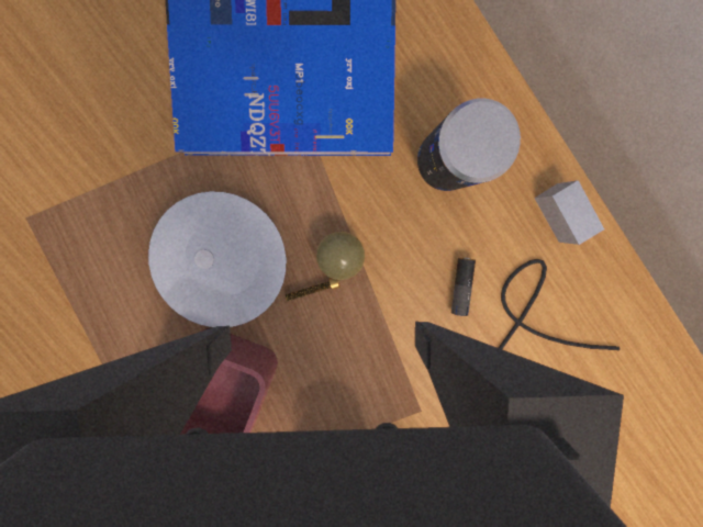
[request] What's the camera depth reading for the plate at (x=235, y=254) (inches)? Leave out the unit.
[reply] 16.8
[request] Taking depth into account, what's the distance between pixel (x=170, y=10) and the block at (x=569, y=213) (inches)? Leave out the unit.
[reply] 19.3
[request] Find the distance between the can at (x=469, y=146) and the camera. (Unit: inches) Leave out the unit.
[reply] 12.2
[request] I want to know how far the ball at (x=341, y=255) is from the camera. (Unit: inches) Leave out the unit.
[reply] 14.8
